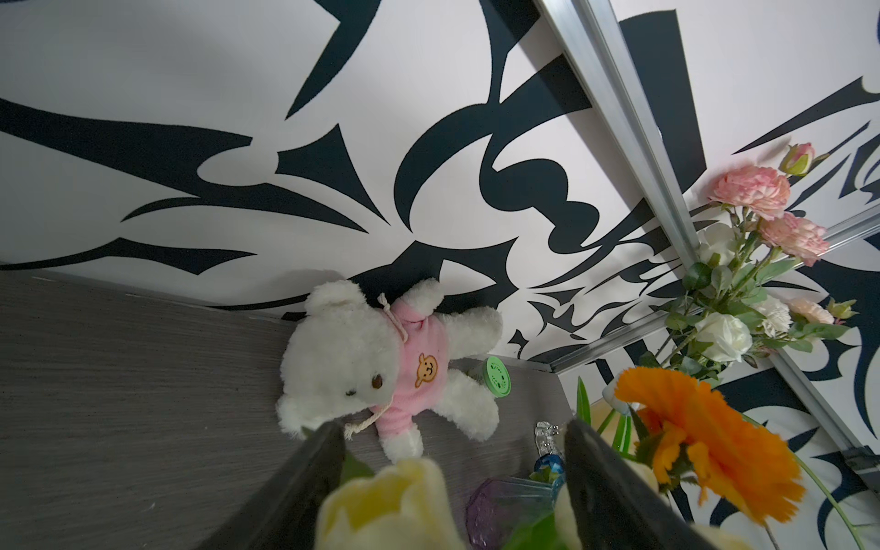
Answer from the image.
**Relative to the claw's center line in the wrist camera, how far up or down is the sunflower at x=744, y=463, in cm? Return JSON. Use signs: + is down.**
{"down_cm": 3.0}

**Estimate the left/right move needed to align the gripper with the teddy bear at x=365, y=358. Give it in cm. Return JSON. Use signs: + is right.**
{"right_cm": -8.4}

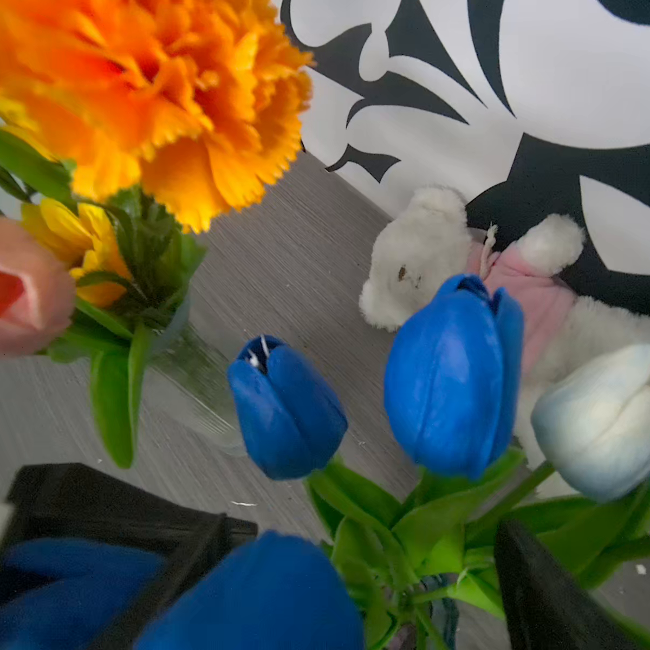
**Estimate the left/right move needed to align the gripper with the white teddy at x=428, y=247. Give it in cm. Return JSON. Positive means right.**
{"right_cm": 4.5}

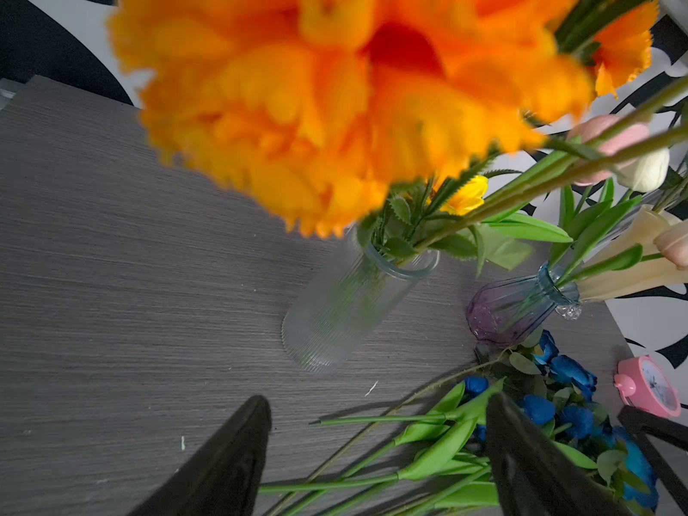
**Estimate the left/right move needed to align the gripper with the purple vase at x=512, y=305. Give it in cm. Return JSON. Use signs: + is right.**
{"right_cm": 19.5}

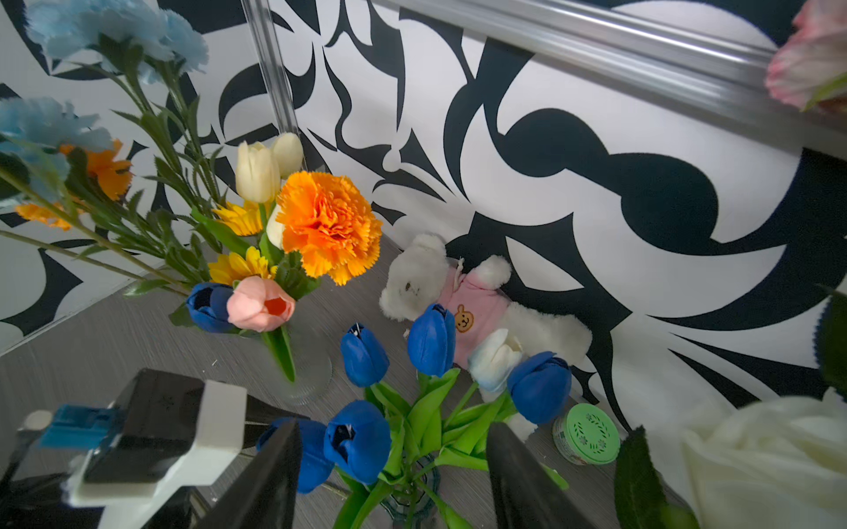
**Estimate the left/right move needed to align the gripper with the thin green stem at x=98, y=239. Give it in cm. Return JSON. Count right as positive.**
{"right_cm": -21.8}

